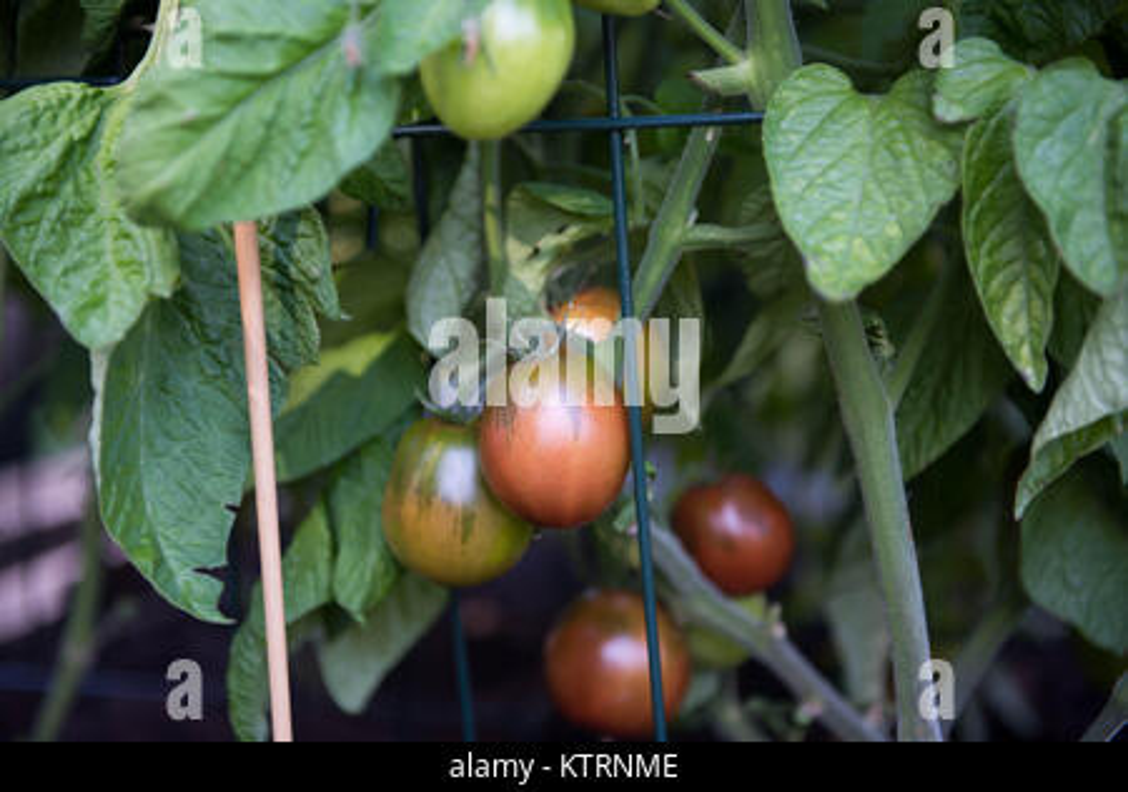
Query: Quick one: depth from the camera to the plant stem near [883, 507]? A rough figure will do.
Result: 65 centimeters
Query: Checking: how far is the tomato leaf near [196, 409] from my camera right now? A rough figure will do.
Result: 62 centimeters
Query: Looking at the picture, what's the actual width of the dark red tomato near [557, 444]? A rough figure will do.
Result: 5 centimeters
